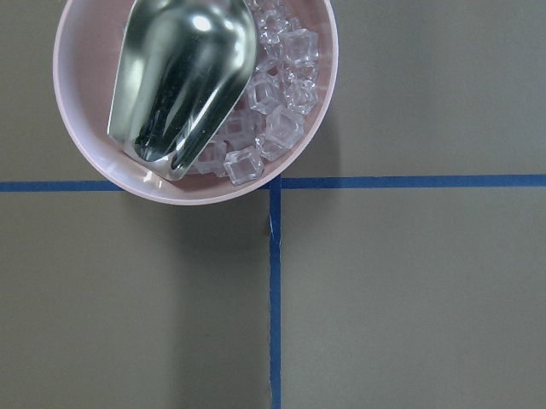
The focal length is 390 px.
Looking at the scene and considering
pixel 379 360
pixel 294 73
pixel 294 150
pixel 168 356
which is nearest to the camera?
pixel 294 150

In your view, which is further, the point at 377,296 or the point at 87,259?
the point at 87,259

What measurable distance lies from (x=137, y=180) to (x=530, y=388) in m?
0.363

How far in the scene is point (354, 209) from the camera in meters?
0.347

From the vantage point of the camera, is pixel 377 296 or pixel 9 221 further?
pixel 9 221

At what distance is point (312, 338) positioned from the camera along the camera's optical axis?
1.152 feet

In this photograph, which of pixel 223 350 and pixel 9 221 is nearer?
pixel 223 350

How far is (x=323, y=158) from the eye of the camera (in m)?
0.351

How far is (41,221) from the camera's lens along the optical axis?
1.259ft

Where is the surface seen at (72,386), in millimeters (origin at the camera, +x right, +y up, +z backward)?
(-193, -176, -378)

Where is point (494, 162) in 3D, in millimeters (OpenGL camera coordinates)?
(187, 35, -334)

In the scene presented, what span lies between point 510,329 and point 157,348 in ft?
1.023

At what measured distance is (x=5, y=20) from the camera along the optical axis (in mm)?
393

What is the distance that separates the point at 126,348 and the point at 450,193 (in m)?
0.326

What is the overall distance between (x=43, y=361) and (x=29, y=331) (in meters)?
0.032

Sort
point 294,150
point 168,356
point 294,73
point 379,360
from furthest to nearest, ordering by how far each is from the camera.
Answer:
1. point 168,356
2. point 379,360
3. point 294,73
4. point 294,150

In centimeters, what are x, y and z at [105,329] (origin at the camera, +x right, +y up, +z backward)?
(-16.0, -12.0, -37.4)

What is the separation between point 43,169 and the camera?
15.14 inches

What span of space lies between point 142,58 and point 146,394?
0.976 ft

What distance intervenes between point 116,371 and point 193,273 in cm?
12.1

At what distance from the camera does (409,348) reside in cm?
34.1

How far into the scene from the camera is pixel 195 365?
36.3 centimetres

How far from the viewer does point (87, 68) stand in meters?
0.306
